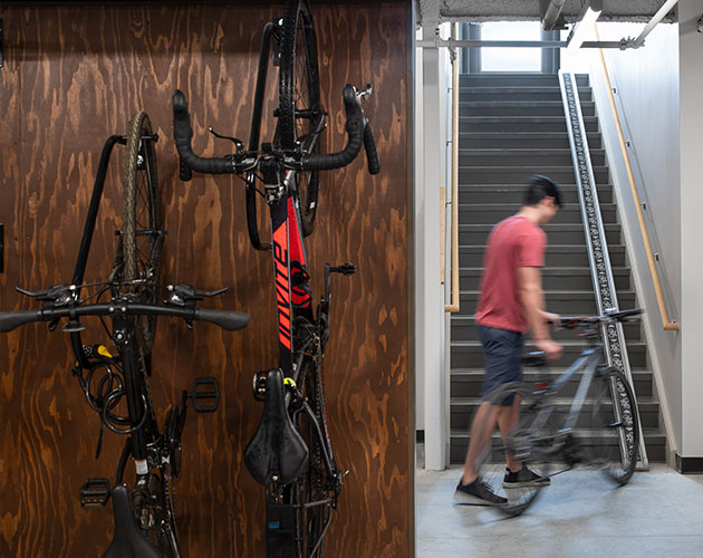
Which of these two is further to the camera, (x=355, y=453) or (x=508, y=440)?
(x=508, y=440)

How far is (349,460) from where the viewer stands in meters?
2.82

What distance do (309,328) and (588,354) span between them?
6.74ft

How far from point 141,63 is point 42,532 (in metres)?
1.90

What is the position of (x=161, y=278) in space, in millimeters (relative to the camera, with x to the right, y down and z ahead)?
(-755, -2, 2805)

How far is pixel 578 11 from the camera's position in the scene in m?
3.77

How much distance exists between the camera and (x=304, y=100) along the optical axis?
109 inches

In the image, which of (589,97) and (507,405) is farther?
(589,97)

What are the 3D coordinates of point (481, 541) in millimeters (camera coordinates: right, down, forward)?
(584, 1180, 3174)

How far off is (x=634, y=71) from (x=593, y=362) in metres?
2.92

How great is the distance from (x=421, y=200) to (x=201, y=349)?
8.13ft

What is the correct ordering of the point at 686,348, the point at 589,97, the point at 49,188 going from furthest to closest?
the point at 589,97, the point at 686,348, the point at 49,188

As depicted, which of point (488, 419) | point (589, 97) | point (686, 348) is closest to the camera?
point (488, 419)

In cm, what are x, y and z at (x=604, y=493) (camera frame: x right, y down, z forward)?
(138, 117, 385)

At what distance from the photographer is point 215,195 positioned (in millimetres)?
2809

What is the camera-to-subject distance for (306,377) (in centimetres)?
228

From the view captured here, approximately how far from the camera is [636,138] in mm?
5453

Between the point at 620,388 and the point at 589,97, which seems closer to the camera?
the point at 620,388

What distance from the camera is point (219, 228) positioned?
111 inches

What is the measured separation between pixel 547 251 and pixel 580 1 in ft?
8.29

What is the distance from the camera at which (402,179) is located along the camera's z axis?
2789mm

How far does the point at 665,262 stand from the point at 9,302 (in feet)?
12.6

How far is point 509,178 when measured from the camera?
6.57 m
